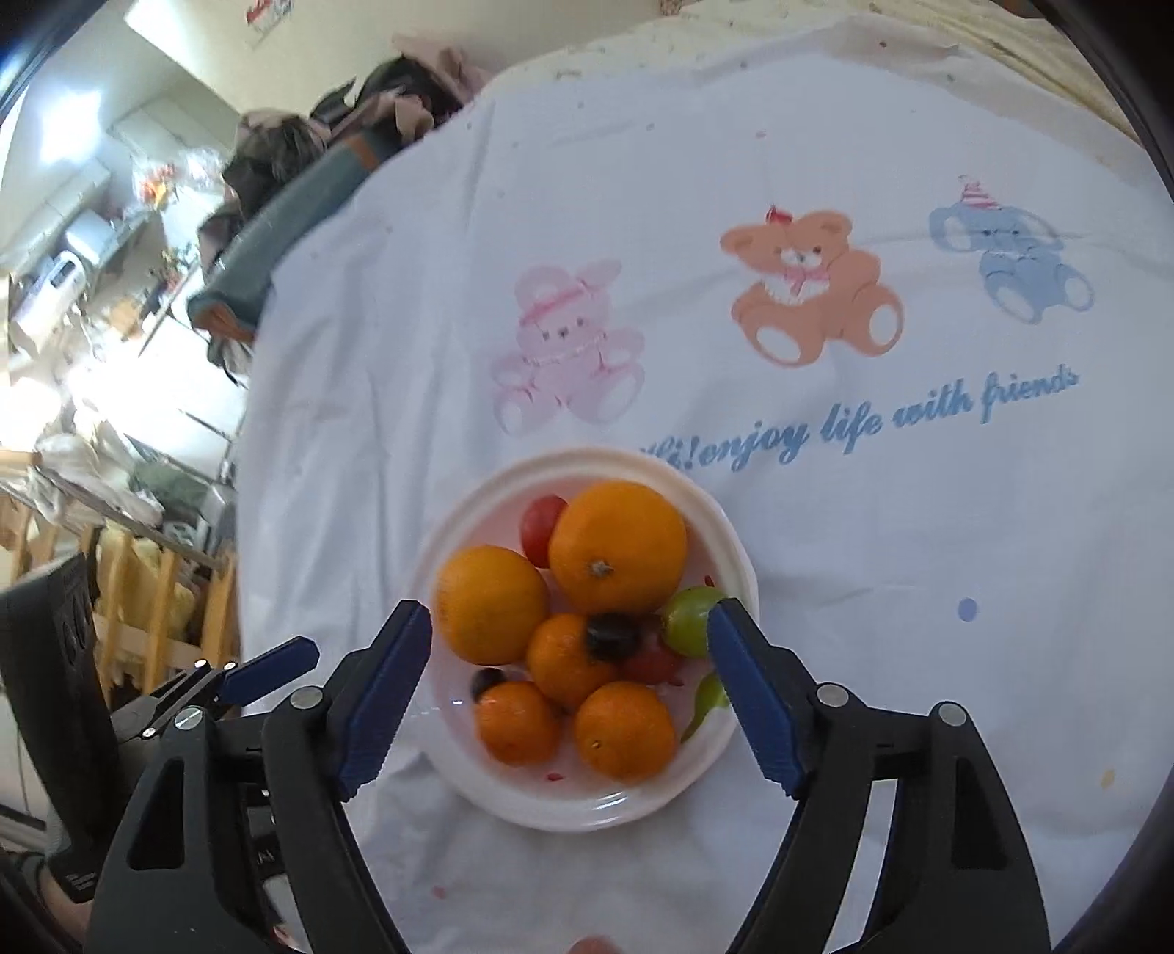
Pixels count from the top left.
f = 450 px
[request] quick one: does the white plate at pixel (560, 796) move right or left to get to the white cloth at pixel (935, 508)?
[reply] right
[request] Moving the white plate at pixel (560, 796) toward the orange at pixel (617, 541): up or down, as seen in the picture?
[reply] up
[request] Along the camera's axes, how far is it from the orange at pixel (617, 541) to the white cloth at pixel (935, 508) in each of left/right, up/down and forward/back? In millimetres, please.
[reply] right: 144, then up: 13, then back: 29
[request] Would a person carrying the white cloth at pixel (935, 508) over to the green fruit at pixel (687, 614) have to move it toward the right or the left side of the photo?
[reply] left
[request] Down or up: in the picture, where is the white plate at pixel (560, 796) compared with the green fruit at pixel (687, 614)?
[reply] down
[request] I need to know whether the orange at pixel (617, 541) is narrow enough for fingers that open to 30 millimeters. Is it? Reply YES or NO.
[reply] NO
